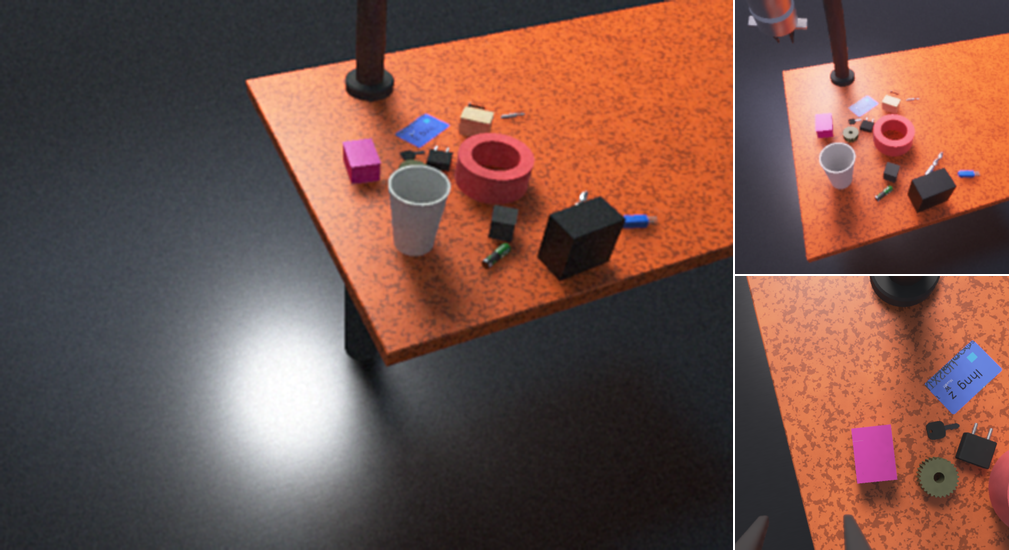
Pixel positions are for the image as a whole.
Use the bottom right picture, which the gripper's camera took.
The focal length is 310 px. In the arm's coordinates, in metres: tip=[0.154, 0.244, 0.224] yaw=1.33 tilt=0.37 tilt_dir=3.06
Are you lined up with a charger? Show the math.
Charger: pixel (976, 448)
Where the gripper would land: (840, 458)
Offset right in the image ≈ 0.165 m
Offset up in the image ≈ 0.011 m
Image right, in the arm's axes = (cos(yaw), sin(yaw)) = (cos(1.33), sin(1.33)) = (0.238, 0.971)
Image up, in the arm's axes = (-sin(yaw), cos(yaw)) = (-0.971, 0.238)
Move = offset right × image right + offset up × image up = 0.165 × (0.238, 0.971) + 0.011 × (-0.971, 0.238) = (0.029, 0.163) m
New position = tip + move = (0.154, 0.244) + (0.029, 0.163) = (0.183, 0.407) m
Length of the move = √(0.029² + 0.163²) = 0.166 m
Lined up (within 0.02 m)? 0.166 ≥ 0.02, so no
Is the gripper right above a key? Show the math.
Key: pixel (938, 429)
Where the gripper would land: (840, 458)
Offset right in the image ≈ 0.125 m
Offset up in the image ≈ 0.034 m
Image right, in the arm's axes = (cos(yaw), sin(yaw)) = (cos(1.33), sin(1.33)) = (0.238, 0.971)
Image up, in the arm's axes = (-sin(yaw), cos(yaw)) = (-0.971, 0.238)
Move = offset right × image right + offset up × image up = 0.125 × (0.238, 0.971) + 0.034 × (-0.971, 0.238) = (-0.003, 0.129) m
New position = tip + move = (0.154, 0.244) + (-0.003, 0.129) = (0.151, 0.373) m
Length of the move = √((-0.003)² + 0.129²) = 0.129 m
Lined up (within 0.02 m)? 0.129 ≥ 0.02, so no
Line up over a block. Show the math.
Block: pixel (874, 454)
Where the gripper would land: (840, 458)
Offset right in the image ≈ 0.041 m
Offset up in the image ≈ 0.006 m
Image right, in the arm's axes = (cos(yaw), sin(yaw)) = (cos(1.33), sin(1.33)) = (0.238, 0.971)
Image up, in the arm's axes = (-sin(yaw), cos(yaw)) = (-0.971, 0.238)
Move = offset right × image right + offset up × image up = 0.041 × (0.238, 0.971) + 0.006 × (-0.971, 0.238) = (0.004, 0.041) m
New position = tip + move = (0.154, 0.244) + (0.004, 0.041) = (0.158, 0.285) m
Length of the move = √(0.004² + 0.041²) = 0.041 m
Lined up to begin with (within 0.02 m)? 0.041 ≥ 0.02, so no
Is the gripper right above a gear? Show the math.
Gear: pixel (944, 478)
Where the gripper would land: (840, 458)
Offset right in the image ≈ 0.126 m
Offset up in the image ≈ -0.025 m
Image right, in the arm's axes = (cos(yaw), sin(yaw)) = (cos(1.33), sin(1.33)) = (0.238, 0.971)
Image up, in the arm's axes = (-sin(yaw), cos(yaw)) = (-0.971, 0.238)
Move = offset right × image right + offset up × image up = 0.126 × (0.238, 0.971) + (-0.025) × (-0.971, 0.238) = (0.054, 0.116) m
New position = tip + move = (0.154, 0.244) + (0.054, 0.116) = (0.208, 0.360) m
Length of the move = √(0.054² + 0.116²) = 0.128 m
Lined up (within 0.02 m)? 0.128 ≥ 0.02, so no
